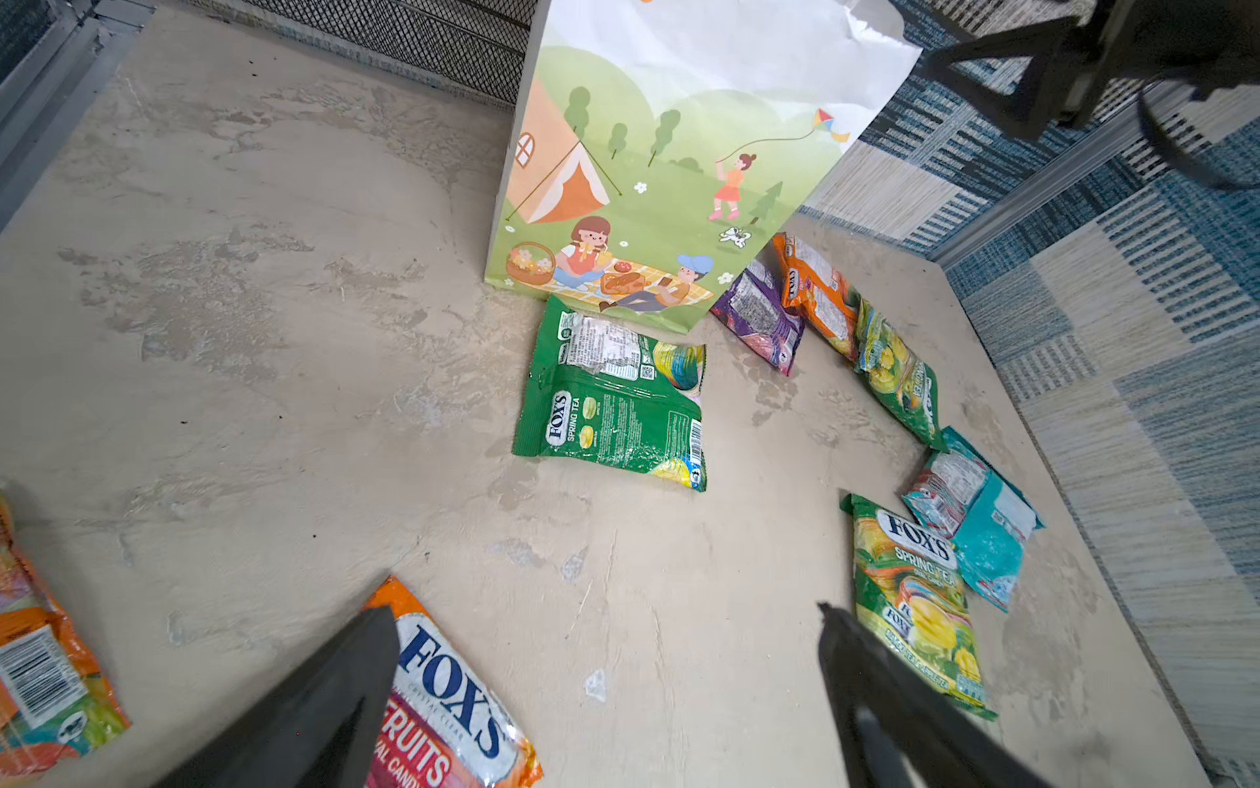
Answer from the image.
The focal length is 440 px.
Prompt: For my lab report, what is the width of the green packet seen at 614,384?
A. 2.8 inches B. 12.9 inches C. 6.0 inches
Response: C

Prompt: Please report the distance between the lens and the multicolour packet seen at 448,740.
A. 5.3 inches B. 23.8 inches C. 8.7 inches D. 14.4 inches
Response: C

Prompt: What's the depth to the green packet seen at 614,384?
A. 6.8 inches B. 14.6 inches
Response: B

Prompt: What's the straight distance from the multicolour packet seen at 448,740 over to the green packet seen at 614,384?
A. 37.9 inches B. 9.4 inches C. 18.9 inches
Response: B

